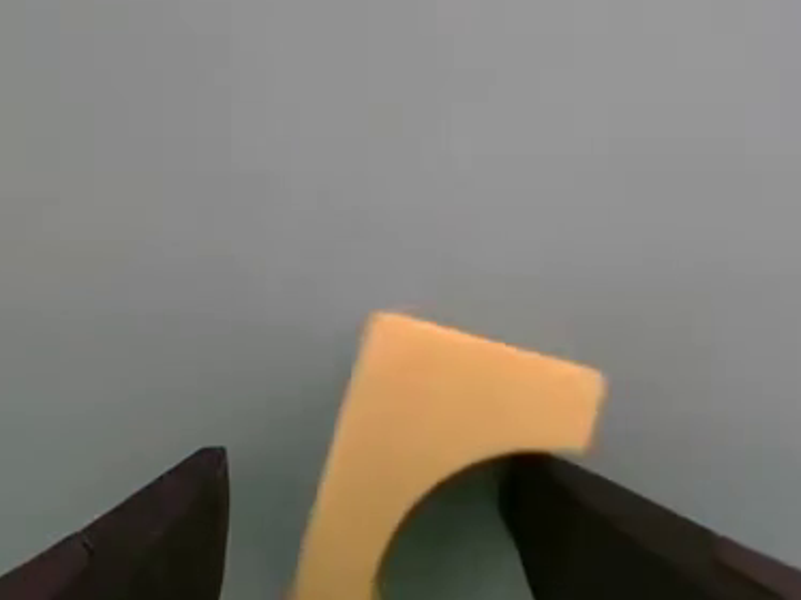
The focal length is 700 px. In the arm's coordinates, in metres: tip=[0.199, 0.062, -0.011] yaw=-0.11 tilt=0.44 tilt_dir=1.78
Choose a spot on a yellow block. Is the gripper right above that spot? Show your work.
Yellow block: at (440, 425)
Going straight down, the gripper lands at: (371, 472)
Gap right in the image: about 0.009 m
Gap up in the image: about 0.008 m
Image right, in the arm's axes = (cos(yaw), sin(yaw)) = (cos(-0.11), sin(-0.11)) = (0.994, -0.110)
Image up, in the arm's axes = (-sin(yaw), cos(yaw)) = (0.110, 0.994)
Move = gap right * image right + gap up * image up = 0.009 * (0.994, -0.110) + 0.008 * (0.110, 0.994) = (0.010, 0.007) m
Target = tip + move = (0.199, 0.062) + (0.010, 0.007) = (0.209, 0.069) m
Distance to move = sqrt(0.010^2 + 0.007^2) = 0.012 m
Lined up (within 0.02 m)? 0.012 < 0.02, so yes
